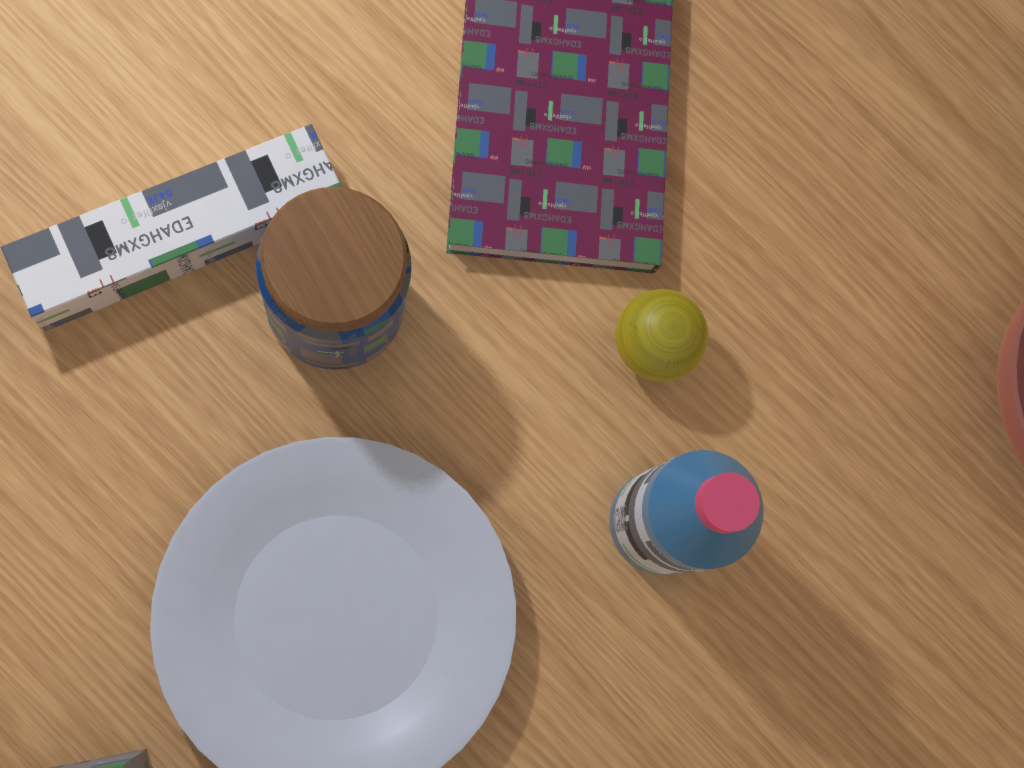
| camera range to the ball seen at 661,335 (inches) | 29 |
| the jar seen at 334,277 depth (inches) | 26 |
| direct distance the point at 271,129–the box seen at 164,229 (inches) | 4 |
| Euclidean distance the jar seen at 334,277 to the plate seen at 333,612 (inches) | 8 |
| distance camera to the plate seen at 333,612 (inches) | 29 |
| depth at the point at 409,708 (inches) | 29 |
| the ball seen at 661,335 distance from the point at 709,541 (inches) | 6 |
